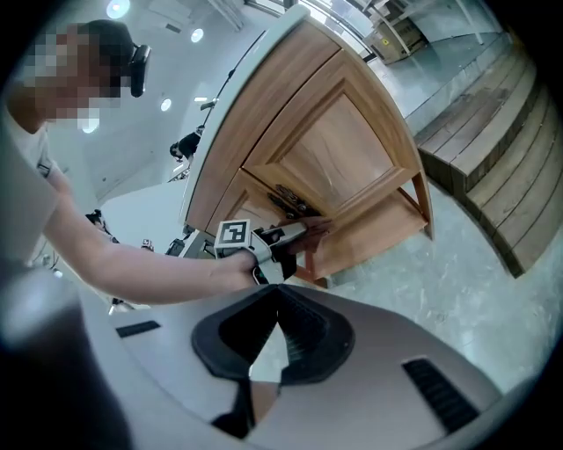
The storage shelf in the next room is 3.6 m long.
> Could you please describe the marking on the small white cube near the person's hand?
It has a black and white square pattern that looks like a fiducial marker.
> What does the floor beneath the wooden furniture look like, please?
It is a pale, greyish-green floor with a smooth, slightly glossy look.
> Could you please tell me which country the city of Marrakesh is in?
Marrakesh is in Morocco.
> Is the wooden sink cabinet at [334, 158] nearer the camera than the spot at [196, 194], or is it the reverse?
The wooden sink cabinet at [334, 158]
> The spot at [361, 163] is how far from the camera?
20.7cm
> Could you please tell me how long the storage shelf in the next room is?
It is 3.6 m long.
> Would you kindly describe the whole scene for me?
A wide-angle view shows a person reaching out with a handheld device towards a wooden cabinet in a bright indoor space. Dark gripper jaws are visible in the foreground, and there are curved wooden steps off to the right. Round lights shine from the ceiling, and the person's face is pixelated.
